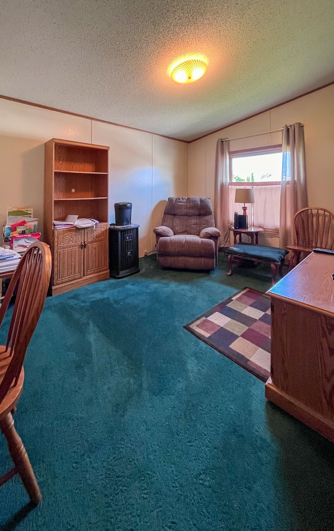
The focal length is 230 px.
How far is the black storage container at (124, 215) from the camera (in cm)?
337.3
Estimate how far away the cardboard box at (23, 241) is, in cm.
252.8
